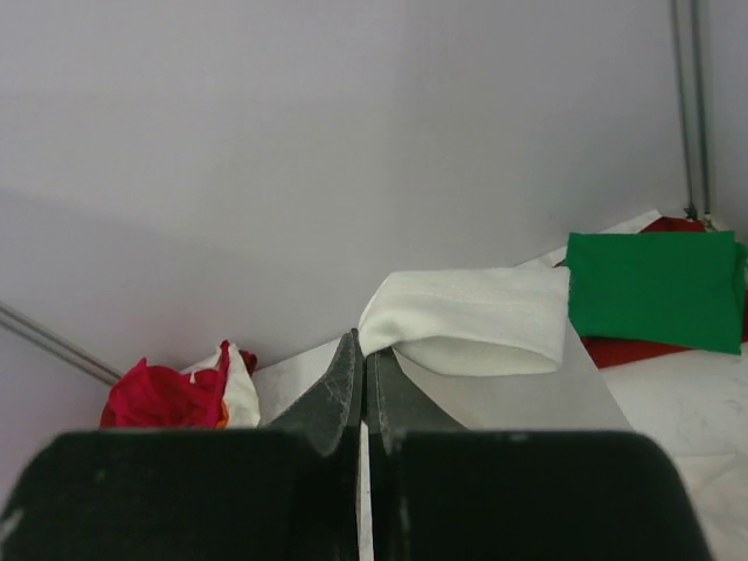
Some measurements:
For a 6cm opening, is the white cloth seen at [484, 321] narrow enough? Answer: yes
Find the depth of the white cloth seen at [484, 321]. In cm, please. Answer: 13.3cm
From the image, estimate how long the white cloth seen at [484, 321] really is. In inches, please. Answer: 2.4in
